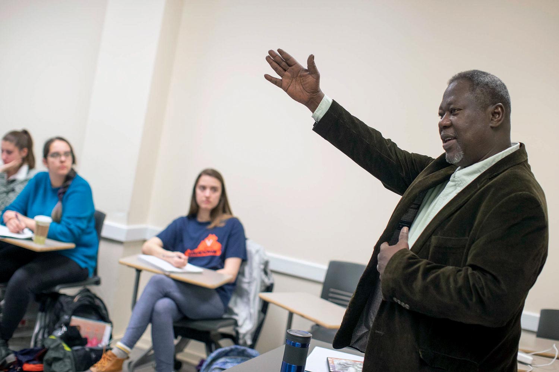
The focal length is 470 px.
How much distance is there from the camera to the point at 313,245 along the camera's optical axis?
11.4 feet

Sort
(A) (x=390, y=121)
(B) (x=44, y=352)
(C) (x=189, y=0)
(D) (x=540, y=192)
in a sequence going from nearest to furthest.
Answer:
(D) (x=540, y=192) → (B) (x=44, y=352) → (A) (x=390, y=121) → (C) (x=189, y=0)

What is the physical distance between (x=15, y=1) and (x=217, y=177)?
290cm

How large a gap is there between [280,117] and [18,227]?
6.39 ft

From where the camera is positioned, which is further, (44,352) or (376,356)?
(44,352)

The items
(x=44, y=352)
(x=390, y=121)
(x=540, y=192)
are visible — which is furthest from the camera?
(x=390, y=121)

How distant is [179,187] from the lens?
3.93 metres

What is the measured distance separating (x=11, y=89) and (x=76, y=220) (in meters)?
2.06

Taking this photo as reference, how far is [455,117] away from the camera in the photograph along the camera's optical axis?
48.2 inches

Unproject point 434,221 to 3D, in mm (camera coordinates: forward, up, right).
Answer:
(1147, -86, 376)

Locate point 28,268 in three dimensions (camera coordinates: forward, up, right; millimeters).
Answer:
(2953, -517, -1568)

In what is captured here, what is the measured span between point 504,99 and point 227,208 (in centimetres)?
240

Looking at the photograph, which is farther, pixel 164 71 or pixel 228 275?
pixel 164 71

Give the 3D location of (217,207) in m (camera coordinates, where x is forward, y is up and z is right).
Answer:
(3.35, -0.15, -0.44)

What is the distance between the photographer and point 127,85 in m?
3.76

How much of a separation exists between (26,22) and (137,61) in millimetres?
1496

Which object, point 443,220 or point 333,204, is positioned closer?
point 443,220

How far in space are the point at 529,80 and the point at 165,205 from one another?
2.85 metres

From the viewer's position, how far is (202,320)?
2873 millimetres

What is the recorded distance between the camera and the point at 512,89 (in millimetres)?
3076

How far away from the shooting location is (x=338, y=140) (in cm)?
142

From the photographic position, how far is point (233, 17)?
151 inches

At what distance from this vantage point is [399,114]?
331cm
